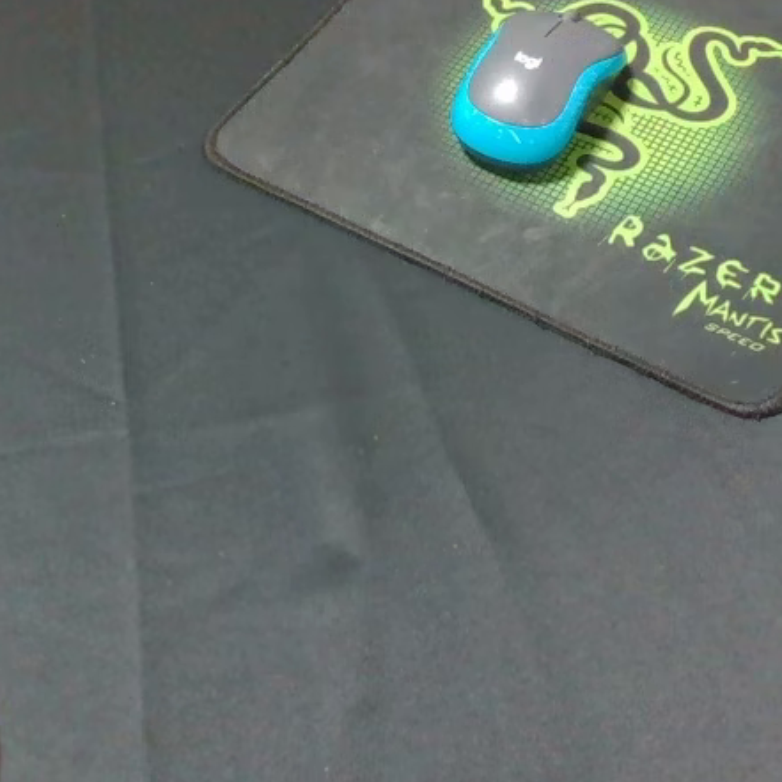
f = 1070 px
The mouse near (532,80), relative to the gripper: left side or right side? right
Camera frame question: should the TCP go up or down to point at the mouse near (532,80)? up
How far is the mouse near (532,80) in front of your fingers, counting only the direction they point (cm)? 36.0
